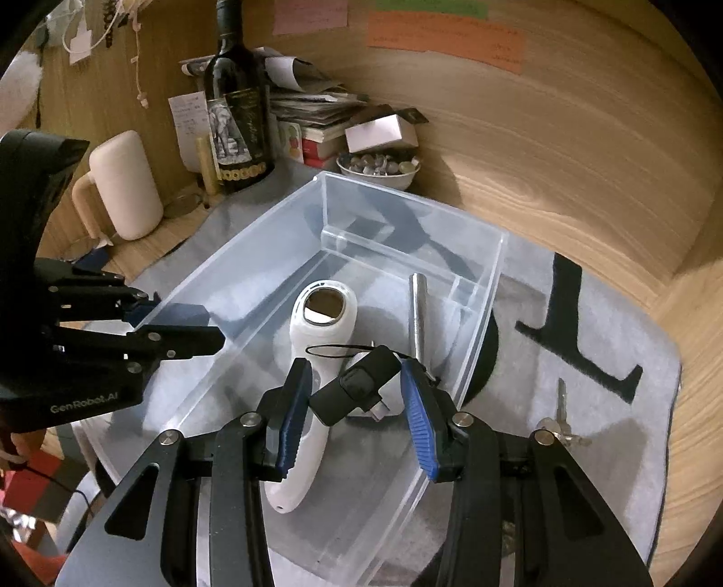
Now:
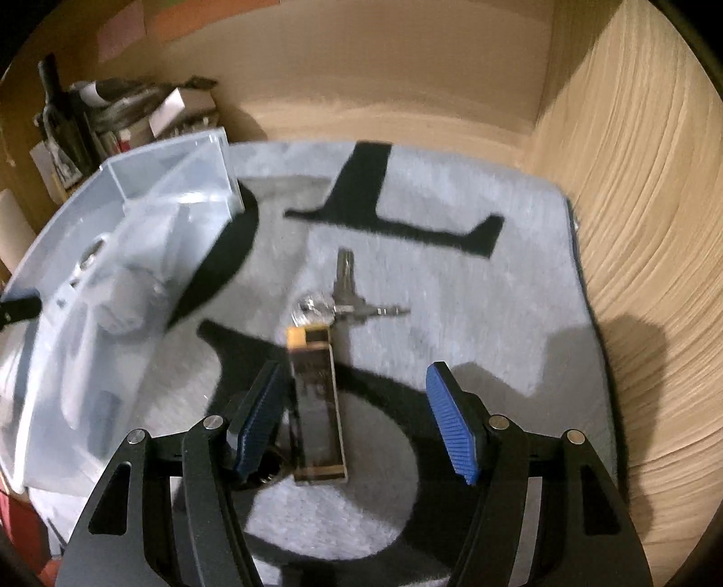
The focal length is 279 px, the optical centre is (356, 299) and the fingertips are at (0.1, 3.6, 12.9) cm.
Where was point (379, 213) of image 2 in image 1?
[579, 348]
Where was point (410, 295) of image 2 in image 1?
[592, 429]
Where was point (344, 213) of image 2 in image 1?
[557, 340]
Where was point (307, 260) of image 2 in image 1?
[538, 384]
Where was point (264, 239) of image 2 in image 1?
[506, 351]
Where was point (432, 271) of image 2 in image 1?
[604, 412]
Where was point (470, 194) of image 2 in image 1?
[629, 344]
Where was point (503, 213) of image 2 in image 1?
[643, 365]
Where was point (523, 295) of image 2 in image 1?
[641, 436]
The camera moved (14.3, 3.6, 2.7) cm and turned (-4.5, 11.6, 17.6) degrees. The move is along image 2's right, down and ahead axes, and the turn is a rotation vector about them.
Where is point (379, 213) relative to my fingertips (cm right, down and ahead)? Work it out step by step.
Same point in image 1: (579, 348)
Lens distortion: too large to triangulate
Estimated depth ≈ 19.9 cm
Right of the camera ≈ 1.7 cm
Down from the camera ≈ -6.4 cm
From the fingertips = (right, down, depth) − fingertips = (1.7, -6.4, 19.9) − (0.1, 3.6, 12.9) = (1.6, -10.0, 7.0) cm
Would closing now pinch that exact spot? no
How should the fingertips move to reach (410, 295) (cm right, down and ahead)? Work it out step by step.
Same point in image 1: (592, 429)
Lens distortion: too large to triangulate
Estimated depth ≈ 15.7 cm
Right of the camera = (x − centre x) × depth / focal length = (410 − 356) × 15.7 / 279 = 3.0 cm
Down from the camera = (y − centre y) × depth / focal length = (295 − 299) × 15.7 / 279 = -0.2 cm
From the fingertips = (right, down, depth) − fingertips = (3.0, -0.2, 15.7) − (0.1, 3.6, 12.9) = (2.9, -3.8, 2.8) cm
Would closing now pinch that exact spot? no
